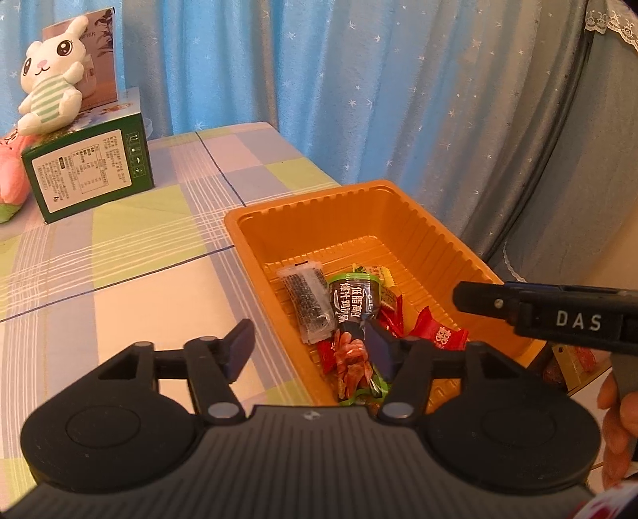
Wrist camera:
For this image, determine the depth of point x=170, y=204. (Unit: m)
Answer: It's 0.386 m away.
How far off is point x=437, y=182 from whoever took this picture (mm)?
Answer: 968 mm or so.
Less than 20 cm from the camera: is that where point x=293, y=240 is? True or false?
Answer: false
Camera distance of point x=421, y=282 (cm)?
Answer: 32.5 cm or so.
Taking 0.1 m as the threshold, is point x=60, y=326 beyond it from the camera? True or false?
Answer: true
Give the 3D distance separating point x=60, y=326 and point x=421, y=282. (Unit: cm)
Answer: Estimated: 40.6 cm.
